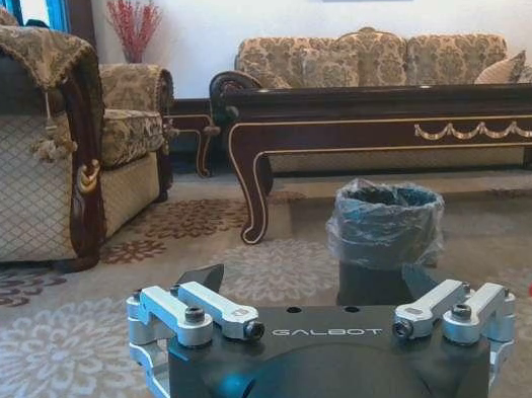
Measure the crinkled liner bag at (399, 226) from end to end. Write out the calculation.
Actual size: about 23.6 cm
Edges: (329, 220), (441, 230)
Size in the image = sqrt((441 - 329)^2 + (230 - 220)^2) = 112 px
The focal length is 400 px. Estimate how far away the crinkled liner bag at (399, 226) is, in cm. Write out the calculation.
Distance from the camera = focal length * actual size / size in the image = 400 * 23.6 / 112 = 84.3 cm
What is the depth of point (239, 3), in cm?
320.4
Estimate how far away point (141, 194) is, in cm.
166.5
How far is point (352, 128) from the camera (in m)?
1.31
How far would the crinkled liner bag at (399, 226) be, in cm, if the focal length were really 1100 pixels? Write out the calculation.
Distance from the camera = focal length * actual size / size in the image = 1100 * 23.6 / 112 = 231.8 cm
